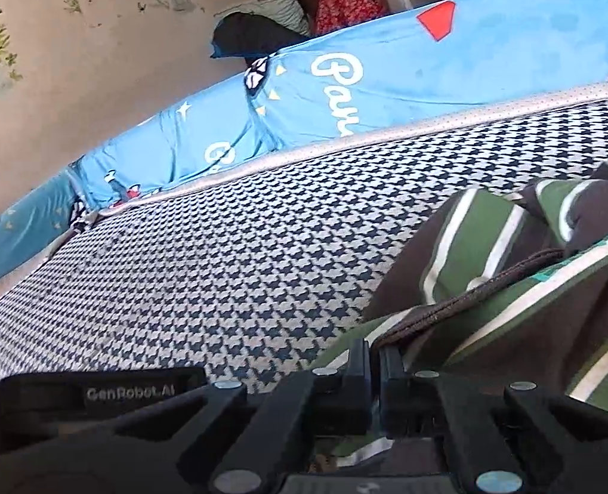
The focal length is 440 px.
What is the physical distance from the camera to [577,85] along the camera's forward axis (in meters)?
0.457

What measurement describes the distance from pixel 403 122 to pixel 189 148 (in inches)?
18.08

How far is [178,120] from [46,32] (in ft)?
5.011

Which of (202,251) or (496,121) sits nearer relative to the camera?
(496,121)

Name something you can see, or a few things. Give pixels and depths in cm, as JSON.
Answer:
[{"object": "garment", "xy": [603, 286], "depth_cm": 14.5}]

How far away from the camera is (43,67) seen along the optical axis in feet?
5.652

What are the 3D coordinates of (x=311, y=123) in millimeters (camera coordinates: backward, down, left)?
(-697, -197, -9)

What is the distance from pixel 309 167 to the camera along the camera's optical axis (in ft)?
2.107

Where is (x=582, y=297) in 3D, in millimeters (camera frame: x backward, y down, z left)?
(-147, 20, -106)

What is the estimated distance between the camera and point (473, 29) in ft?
1.686

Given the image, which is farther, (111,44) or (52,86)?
(111,44)

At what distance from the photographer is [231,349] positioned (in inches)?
13.45

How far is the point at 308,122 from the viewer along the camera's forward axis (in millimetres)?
700

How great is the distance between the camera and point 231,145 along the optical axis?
80.8 centimetres

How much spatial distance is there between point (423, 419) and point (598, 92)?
0.521 metres

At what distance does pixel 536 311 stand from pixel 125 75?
233.7 cm

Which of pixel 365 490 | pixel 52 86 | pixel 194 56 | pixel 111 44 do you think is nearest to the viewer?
pixel 365 490

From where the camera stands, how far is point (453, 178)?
0.422 m
